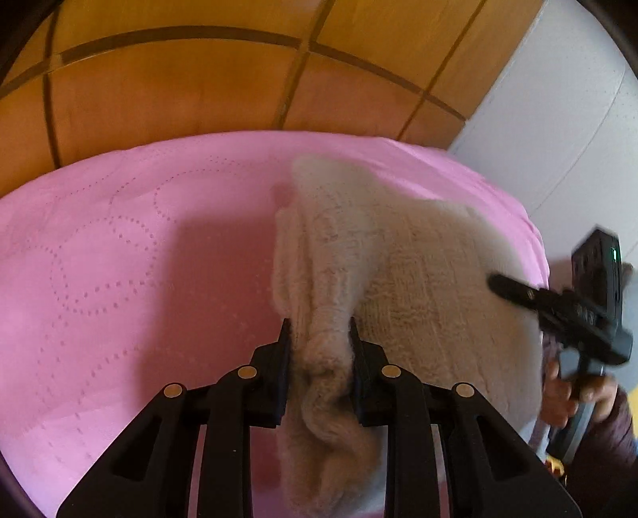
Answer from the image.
Range to the spot at column 346, row 264 in centimeters? -> 11.7 cm.
For this image, determine the depth of the pink bedspread seen at column 120, row 259. [centimeters] -> 14.6 cm.
Going by depth from the camera, is the spot at column 269, row 173 the nearer one relative to the spot at column 384, row 385? Reply YES or NO. -> NO.
